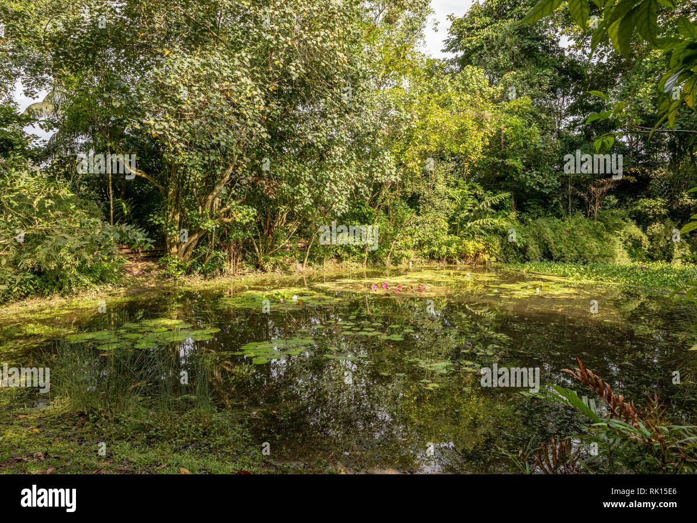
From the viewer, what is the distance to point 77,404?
2744 mm

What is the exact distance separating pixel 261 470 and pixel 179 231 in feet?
24.1

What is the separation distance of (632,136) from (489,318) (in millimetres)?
14612

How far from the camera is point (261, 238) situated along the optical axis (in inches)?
393

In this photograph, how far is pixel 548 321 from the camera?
5680mm

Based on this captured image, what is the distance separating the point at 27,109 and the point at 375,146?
9.17m

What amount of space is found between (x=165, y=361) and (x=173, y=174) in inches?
225

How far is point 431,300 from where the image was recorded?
24.3 ft

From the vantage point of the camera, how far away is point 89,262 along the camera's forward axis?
6.44 m

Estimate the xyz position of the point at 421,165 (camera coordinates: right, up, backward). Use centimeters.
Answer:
(267, 349, -1307)

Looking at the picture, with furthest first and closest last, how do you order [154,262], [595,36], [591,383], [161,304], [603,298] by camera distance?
[154,262]
[603,298]
[161,304]
[591,383]
[595,36]

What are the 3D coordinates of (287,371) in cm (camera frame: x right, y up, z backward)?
(-62, -113, -369)

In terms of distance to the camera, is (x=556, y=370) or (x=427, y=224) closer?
(x=556, y=370)

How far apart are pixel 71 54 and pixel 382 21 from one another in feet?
32.8

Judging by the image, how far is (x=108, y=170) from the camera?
8.12m

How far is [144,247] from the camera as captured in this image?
18.1 feet

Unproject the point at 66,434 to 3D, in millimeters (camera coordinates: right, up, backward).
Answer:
(-1871, -1151, -2390)

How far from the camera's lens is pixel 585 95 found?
14571 millimetres

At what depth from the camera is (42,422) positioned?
2537 millimetres

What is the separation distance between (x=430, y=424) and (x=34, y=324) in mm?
5294

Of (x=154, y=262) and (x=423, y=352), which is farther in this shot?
(x=154, y=262)

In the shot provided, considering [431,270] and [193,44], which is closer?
[193,44]

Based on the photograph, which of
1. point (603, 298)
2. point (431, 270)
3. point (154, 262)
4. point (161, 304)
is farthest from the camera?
point (431, 270)
